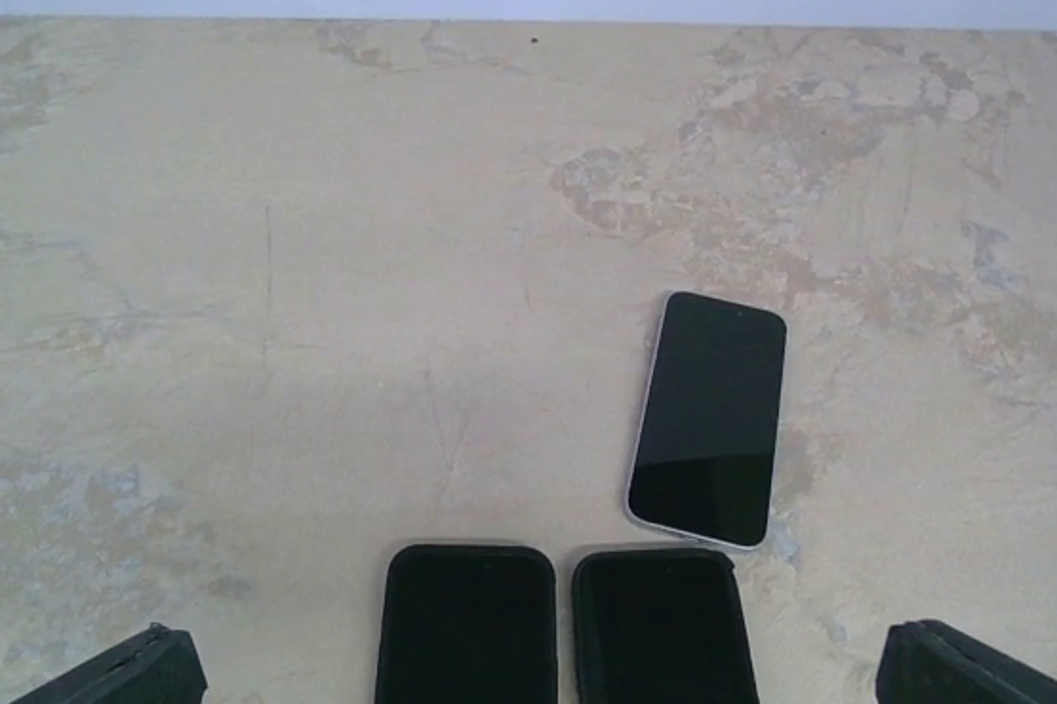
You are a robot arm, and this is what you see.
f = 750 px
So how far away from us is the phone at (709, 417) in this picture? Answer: 39.0 centimetres
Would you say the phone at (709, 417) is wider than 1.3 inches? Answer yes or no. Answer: yes
